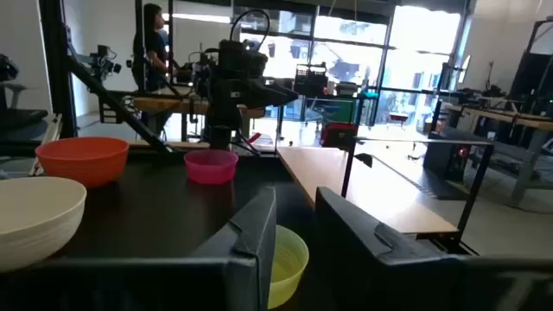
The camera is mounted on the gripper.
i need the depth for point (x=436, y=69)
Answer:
424 cm
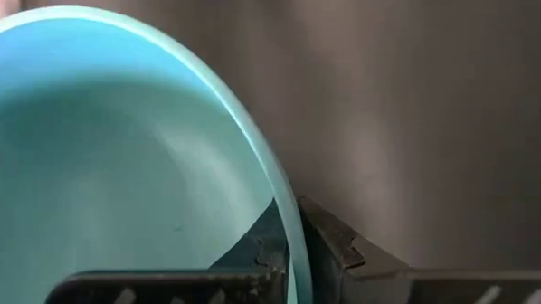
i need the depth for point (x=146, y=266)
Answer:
15 cm
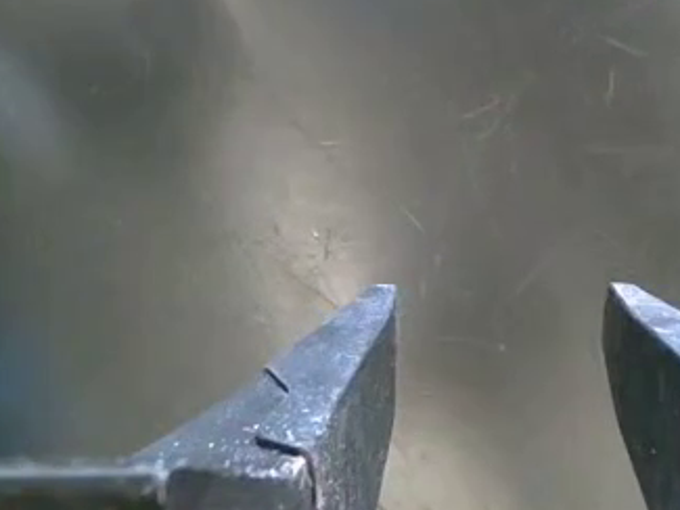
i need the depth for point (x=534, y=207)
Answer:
31 cm
